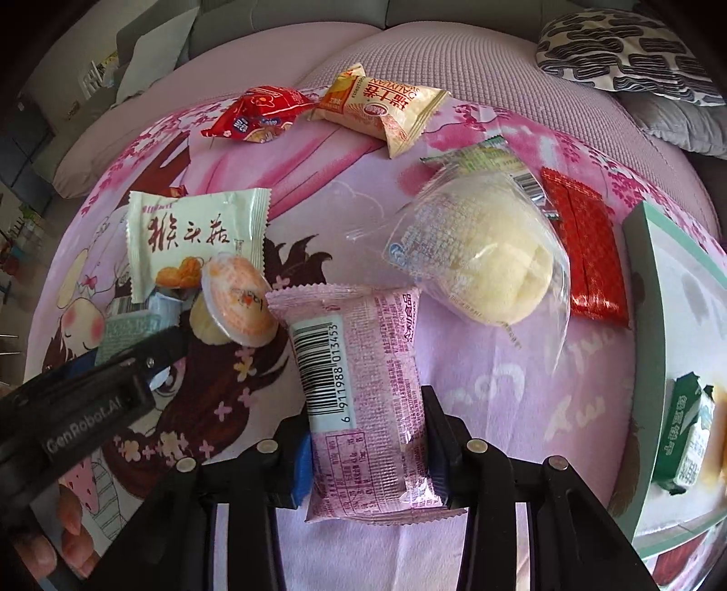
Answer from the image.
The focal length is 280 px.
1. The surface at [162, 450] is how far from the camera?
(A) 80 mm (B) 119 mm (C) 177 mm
B
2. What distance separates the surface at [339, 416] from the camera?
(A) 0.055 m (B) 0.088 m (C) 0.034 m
B
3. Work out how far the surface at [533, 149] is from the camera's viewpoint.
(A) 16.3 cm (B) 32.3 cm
A
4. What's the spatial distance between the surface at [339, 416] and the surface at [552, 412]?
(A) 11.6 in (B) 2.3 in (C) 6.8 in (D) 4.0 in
D
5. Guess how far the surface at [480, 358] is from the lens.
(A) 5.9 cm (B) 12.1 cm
B
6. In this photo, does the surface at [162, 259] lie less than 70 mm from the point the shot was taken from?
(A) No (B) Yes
A
